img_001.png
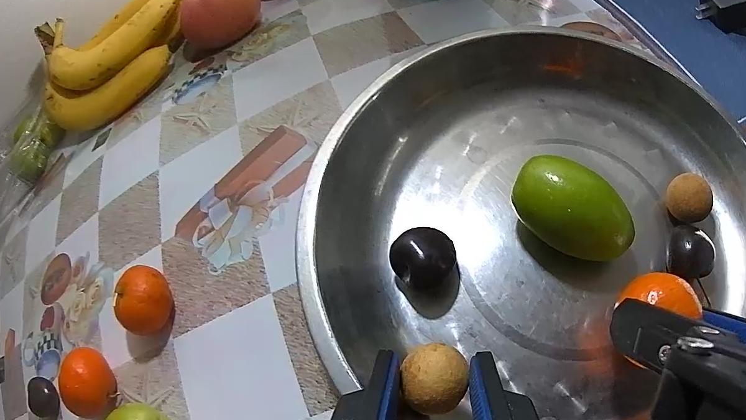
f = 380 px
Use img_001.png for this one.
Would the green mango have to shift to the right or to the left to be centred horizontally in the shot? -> Left.
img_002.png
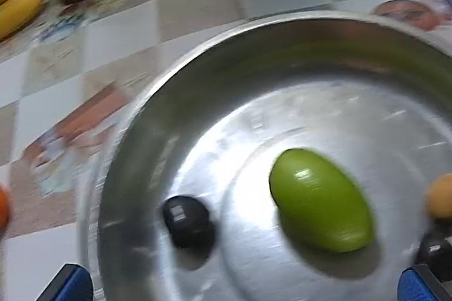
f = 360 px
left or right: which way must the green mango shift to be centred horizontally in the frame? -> Left.
